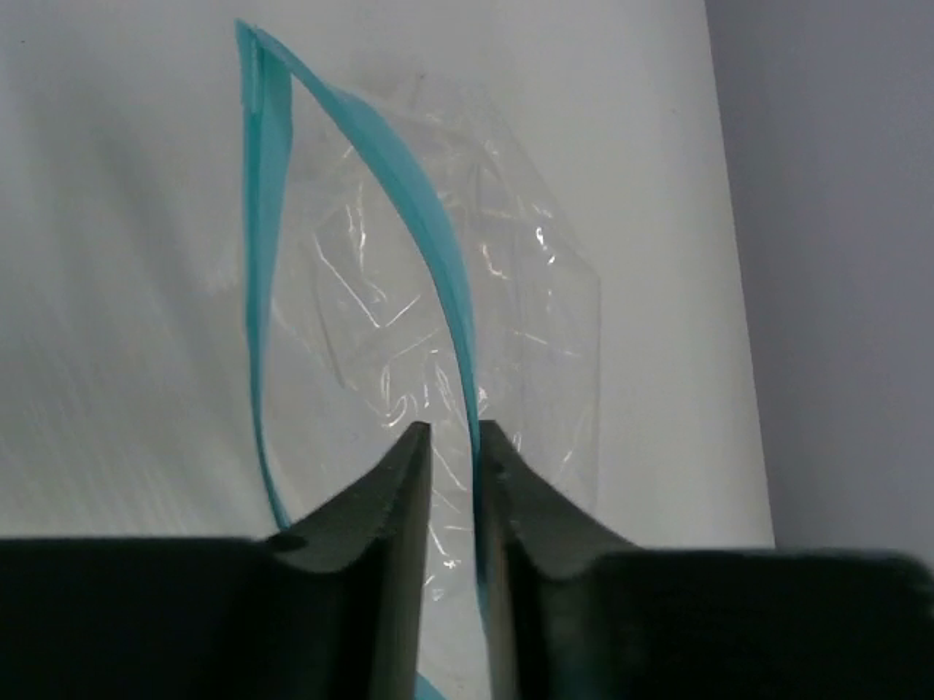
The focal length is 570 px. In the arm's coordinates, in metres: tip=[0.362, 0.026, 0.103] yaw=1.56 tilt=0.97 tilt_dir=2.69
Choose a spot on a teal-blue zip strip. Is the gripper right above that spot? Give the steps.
Teal-blue zip strip: at (267, 64)
Spot straight below the gripper: (335, 400)
Offset right in the picture ≈ -0.028 m
Offset up in the picture ≈ 0.119 m
Picture right, in the arm's axes = (cos(yaw), sin(yaw)) = (cos(1.56), sin(1.56)) = (0.011, 1.000)
Picture up, in the arm's axes = (-sin(yaw), cos(yaw)) = (-1.000, 0.011)
Move = offset right × picture right + offset up × picture up = -0.028 × (0.011, 1.000) + 0.119 × (-1.000, 0.011) = (-0.119, -0.027) m
New position = tip + move = (0.362, 0.026) + (-0.119, -0.027) = (0.243, -0.001) m
Distance to move = √((-0.119)² + (-0.027)²) = 0.122 m
Lined up (within 0.02 m)? 0.122 ≥ 0.02, so no
